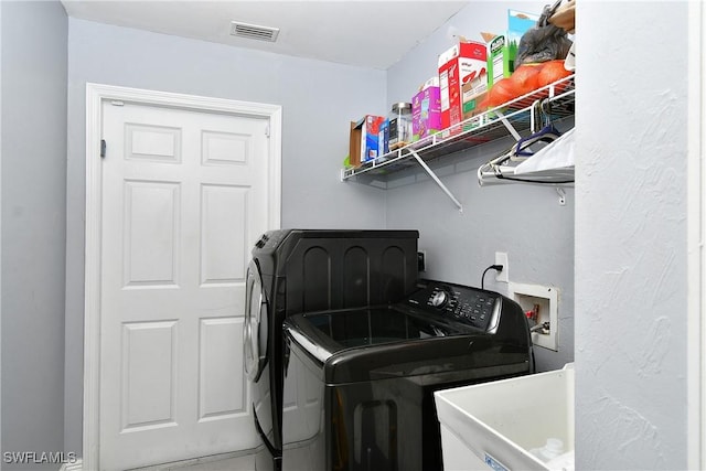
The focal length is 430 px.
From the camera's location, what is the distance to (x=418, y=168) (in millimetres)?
2377

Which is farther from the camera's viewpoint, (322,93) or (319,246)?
(322,93)

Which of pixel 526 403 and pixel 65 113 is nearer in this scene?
pixel 526 403

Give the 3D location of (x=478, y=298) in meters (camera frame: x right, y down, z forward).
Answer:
(0.43, 0.21, 1.45)

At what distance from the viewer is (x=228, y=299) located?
97.5 inches

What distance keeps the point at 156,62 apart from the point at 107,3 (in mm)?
340

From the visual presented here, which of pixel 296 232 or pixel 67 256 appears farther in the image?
pixel 67 256

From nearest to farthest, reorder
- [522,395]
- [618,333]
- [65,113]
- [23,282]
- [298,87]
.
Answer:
1. [618,333]
2. [522,395]
3. [23,282]
4. [65,113]
5. [298,87]

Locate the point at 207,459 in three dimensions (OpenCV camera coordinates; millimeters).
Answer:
(-821, 1267, 2408)

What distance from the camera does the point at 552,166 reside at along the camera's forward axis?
954 millimetres

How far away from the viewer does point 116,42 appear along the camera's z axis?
2252mm

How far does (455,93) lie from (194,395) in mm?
2093

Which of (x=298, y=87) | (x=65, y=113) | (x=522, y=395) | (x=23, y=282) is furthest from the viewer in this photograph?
(x=298, y=87)

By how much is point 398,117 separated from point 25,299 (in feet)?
5.74

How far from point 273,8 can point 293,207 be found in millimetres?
1070

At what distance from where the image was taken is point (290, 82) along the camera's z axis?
2586 mm

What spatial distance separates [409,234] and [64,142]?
178 centimetres

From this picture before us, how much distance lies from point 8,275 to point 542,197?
198 cm

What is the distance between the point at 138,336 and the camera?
2.32 meters

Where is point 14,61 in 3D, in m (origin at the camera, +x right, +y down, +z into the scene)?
(-1.27, -0.66, 1.60)

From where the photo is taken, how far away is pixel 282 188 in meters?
2.55

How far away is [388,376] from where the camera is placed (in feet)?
3.76

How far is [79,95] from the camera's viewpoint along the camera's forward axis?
7.21 ft
